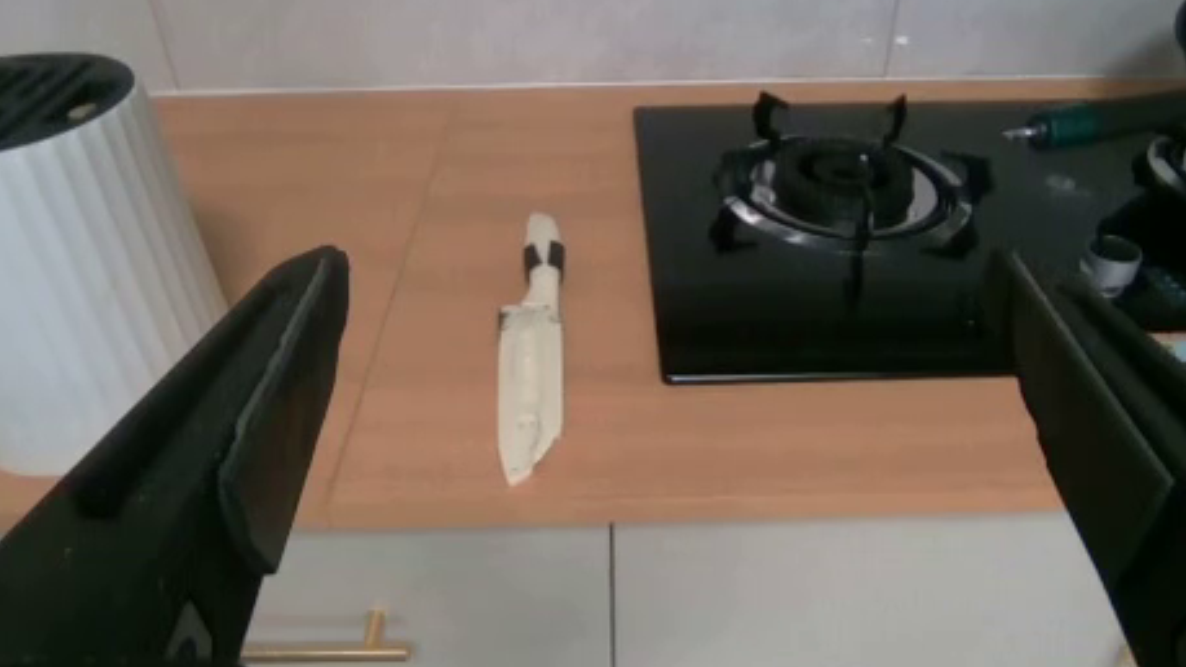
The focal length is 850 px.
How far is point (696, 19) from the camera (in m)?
0.851
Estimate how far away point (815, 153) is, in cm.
69.6
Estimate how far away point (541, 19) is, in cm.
84.9
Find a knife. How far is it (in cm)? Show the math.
Pixel: (528, 319)
Opposite edges: (499, 349), (561, 350)
Size in the image = √((561 - 499)² + (350 - 349)²) = 62 px
Real size ≈ 3.9 cm
Distance from the camera = focal length × real size / size in the image = 850 × 3.9 / 62 = 53.5 cm
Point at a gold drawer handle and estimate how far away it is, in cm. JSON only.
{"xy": [373, 650], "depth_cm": 52.5}
